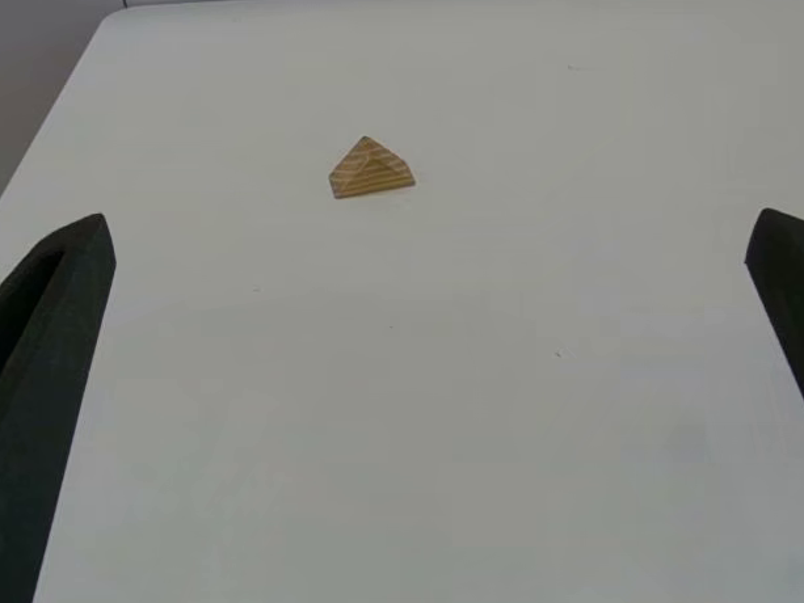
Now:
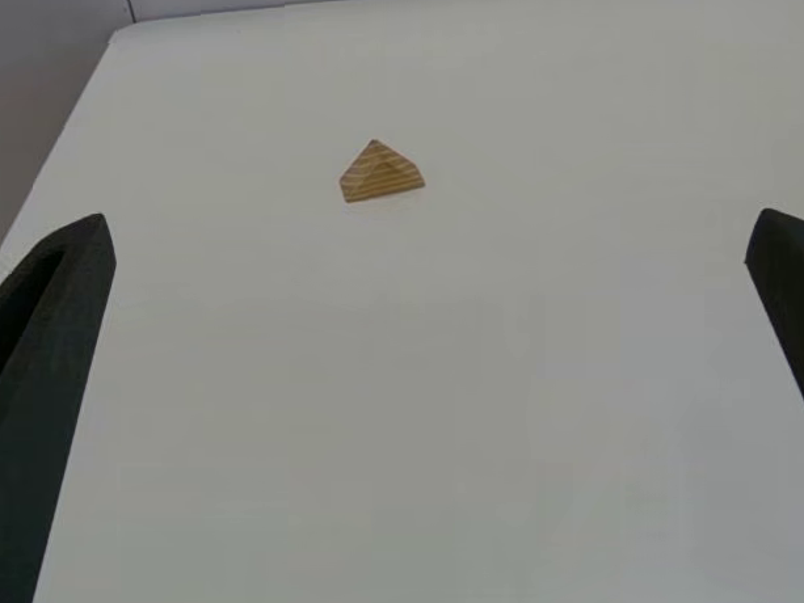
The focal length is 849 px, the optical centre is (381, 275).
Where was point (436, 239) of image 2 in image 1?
[426, 238]
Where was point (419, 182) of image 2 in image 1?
[409, 180]
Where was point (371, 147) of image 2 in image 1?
[362, 144]
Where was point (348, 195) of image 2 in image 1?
[337, 192]
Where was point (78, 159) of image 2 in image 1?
[64, 143]
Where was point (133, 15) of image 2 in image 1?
[124, 0]
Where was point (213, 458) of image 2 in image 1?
[195, 452]
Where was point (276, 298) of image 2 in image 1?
[263, 292]
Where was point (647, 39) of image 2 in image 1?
[641, 47]
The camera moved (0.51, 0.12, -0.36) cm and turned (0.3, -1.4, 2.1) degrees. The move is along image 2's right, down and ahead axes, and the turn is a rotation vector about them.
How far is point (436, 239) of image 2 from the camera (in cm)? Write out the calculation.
In image 1: (426, 238)
Lens distortion: small
Corrected for the turn = (426, 238) rotated by (-0.3, 1.4, -2.1) degrees = (446, 240)
Parallax in x = 446 - 436 = 10 px
Pixels from centre = 446 - 381 = 65 px
Depth = (focal length * move right - pixels from centre * move ahead) / parallax = (849 * 0.51 - 65 * (-0.36)) / 10 = (432.99 - (-23.4)) / 10 = 456.39 / 10 = 45.6 cm
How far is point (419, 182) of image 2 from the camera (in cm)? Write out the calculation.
In image 1: (409, 180)
Lens distortion: small
Corrected for the turn = (409, 180) rotated by (-0.3, 1.4, -2.1) degrees = (426, 183)
Parallax in x = 426 - 419 = 7 px, too small to triangulate
Estimated depth: about 50.2 cm
